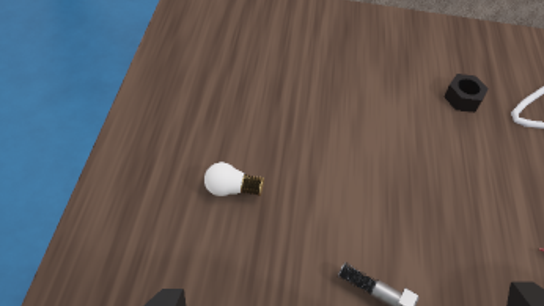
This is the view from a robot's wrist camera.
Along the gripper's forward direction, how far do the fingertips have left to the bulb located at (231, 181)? 15.5 cm
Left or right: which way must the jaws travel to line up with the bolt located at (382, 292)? right
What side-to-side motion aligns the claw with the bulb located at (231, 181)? left 5.4 cm
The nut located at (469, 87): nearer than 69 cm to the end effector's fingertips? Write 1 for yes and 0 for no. 1
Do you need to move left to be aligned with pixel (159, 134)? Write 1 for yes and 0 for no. 1
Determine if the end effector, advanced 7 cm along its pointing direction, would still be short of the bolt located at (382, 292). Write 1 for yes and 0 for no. 1
